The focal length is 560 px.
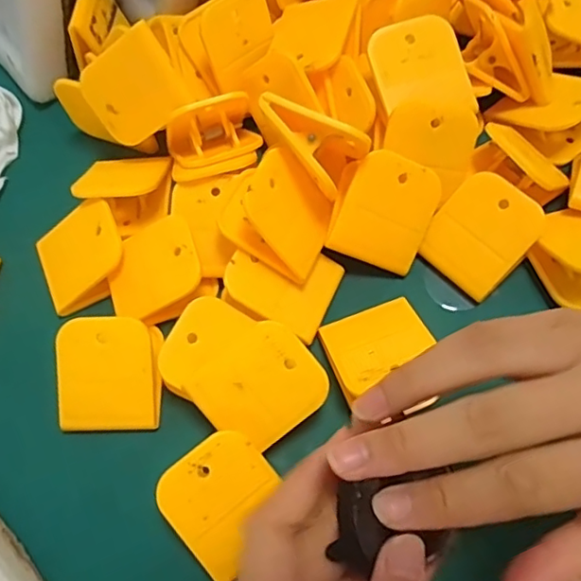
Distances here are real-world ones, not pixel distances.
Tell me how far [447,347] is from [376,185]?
125mm

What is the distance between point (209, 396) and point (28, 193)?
0.621 feet

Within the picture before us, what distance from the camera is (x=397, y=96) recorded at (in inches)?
11.16

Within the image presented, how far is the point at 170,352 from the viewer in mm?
265

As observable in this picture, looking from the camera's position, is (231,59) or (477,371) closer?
(477,371)

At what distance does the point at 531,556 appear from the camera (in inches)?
7.16

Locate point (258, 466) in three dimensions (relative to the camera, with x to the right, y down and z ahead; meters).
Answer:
(-0.014, 0.078, 0.247)

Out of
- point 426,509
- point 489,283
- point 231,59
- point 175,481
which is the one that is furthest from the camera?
point 231,59

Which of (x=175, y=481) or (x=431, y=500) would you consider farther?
(x=175, y=481)

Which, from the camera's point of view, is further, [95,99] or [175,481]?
[95,99]

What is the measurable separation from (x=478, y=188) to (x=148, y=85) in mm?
182

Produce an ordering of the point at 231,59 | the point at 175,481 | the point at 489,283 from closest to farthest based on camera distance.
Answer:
the point at 175,481 → the point at 489,283 → the point at 231,59

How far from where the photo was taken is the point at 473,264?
11.29 inches

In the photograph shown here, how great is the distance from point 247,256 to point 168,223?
50mm

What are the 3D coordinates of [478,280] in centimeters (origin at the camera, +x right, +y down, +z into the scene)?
(9.6, -0.5, 28.6)

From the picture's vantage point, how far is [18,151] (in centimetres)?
35.8

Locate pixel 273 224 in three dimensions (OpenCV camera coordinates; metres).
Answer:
(-0.008, -0.031, 0.266)

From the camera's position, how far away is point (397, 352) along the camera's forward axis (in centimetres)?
26.1

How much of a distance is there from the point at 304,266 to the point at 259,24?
0.146m

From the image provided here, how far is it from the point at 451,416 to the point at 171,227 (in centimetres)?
18.2

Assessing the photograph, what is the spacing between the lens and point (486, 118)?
33.4 centimetres

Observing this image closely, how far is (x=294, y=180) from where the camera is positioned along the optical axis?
27.8 centimetres

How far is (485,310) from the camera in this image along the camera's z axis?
0.954 feet
